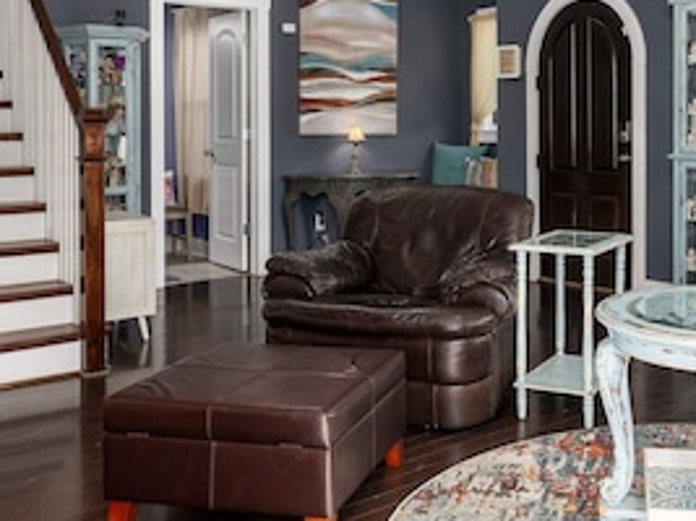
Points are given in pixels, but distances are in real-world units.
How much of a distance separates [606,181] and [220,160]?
11.1ft

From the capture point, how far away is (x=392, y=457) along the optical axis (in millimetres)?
3405

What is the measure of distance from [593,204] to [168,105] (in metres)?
4.78

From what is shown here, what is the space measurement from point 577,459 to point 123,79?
427 centimetres

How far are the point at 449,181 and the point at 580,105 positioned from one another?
68.7 inches

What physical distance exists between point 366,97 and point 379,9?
0.76 metres

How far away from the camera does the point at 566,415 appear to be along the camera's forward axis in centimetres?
386

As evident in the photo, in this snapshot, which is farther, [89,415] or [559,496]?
[89,415]

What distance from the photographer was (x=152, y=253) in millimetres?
5474

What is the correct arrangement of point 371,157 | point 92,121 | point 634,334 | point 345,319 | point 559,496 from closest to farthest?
point 634,334
point 559,496
point 345,319
point 92,121
point 371,157

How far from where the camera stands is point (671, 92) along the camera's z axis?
18.5 feet

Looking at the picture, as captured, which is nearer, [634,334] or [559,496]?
[634,334]

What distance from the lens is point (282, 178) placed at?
7479 mm

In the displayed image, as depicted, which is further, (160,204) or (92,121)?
(160,204)

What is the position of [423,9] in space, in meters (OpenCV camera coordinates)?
(0.66, -2.21, 7.85)

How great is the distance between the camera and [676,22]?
16.8ft

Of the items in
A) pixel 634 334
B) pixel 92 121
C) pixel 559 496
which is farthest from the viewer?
pixel 92 121

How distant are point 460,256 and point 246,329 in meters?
1.92

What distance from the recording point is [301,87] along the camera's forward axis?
24.4ft

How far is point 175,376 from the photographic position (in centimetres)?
311

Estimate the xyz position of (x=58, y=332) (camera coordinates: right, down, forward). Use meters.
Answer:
(-1.36, 0.32, 4.87)

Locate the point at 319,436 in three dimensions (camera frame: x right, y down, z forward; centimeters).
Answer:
(-7, 49, 274)

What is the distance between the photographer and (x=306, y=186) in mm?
7364
